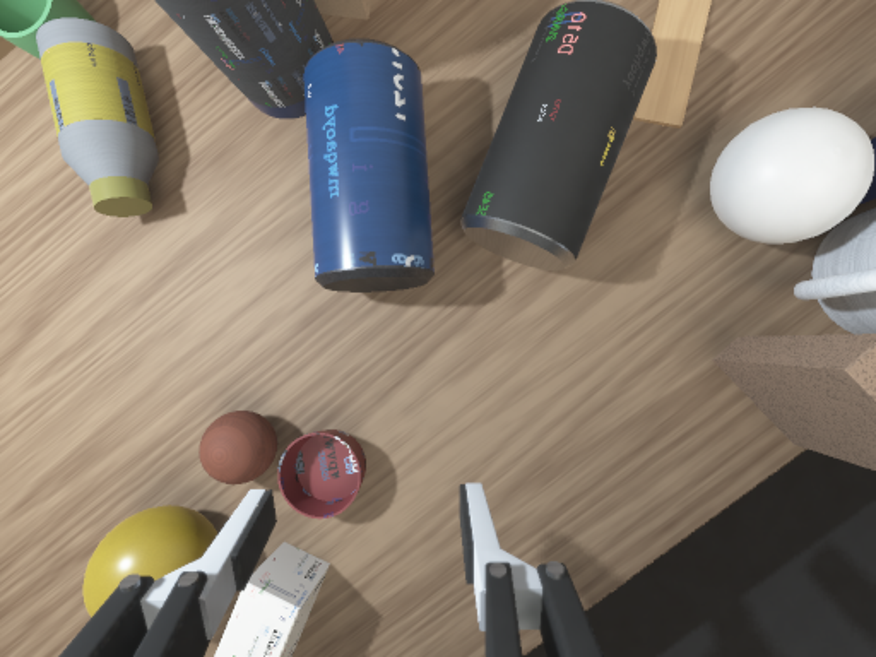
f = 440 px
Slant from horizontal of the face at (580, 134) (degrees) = 17
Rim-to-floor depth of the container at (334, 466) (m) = 0.02
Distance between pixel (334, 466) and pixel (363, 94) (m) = 0.21
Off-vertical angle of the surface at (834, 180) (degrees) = 68
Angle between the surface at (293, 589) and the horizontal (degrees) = 90
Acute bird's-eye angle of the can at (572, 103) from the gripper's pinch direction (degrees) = 67
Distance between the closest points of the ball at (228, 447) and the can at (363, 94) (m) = 0.09
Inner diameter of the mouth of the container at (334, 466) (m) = 0.05
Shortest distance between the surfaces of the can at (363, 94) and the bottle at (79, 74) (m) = 0.11
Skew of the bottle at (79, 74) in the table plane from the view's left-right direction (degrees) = 75
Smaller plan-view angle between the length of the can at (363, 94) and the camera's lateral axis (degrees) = 86
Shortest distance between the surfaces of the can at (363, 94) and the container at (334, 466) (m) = 0.08
